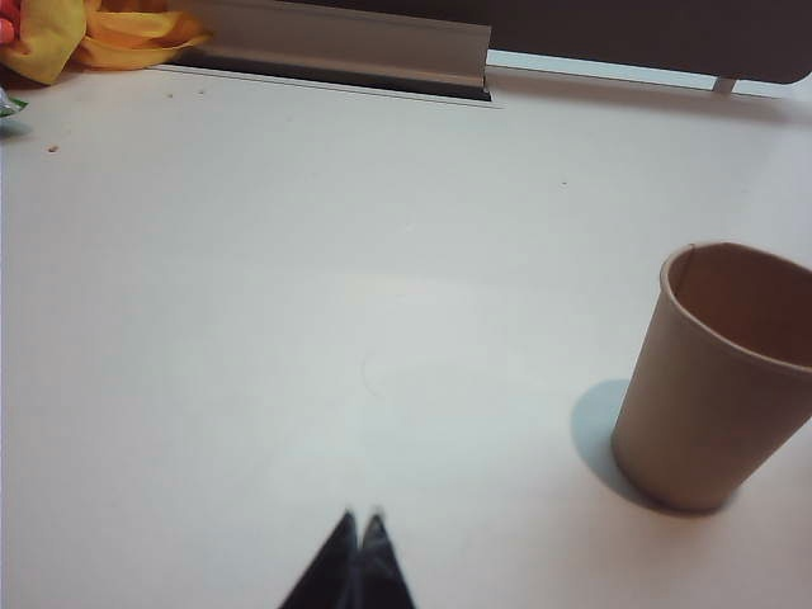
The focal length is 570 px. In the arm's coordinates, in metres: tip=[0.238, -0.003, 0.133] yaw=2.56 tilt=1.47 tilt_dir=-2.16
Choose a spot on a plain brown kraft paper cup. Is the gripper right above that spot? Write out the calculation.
Plain brown kraft paper cup: at (718, 378)
Going straight down, the gripper lands: below the image
Offset right in the image ≈ 0.112 m
Offset up in the image ≈ 0.089 m
Image right, in the arm's axes = (cos(yaw), sin(yaw)) = (cos(2.56), sin(2.56)) = (-0.836, 0.549)
Image up, in the arm's axes = (-sin(yaw), cos(yaw)) = (-0.549, -0.836)
Move = offset right × image right + offset up × image up = 0.112 × (-0.836, 0.549) + 0.089 × (-0.549, -0.836) = (-0.142, -0.013) m
Goal = tip + move = (0.238, -0.003) + (-0.142, -0.013) = (0.096, -0.016) m
Distance to move = √((-0.142)² + (-0.013)²) = 0.143 m
Lined up (within 0.02 m)? 0.143 ≥ 0.02, so no
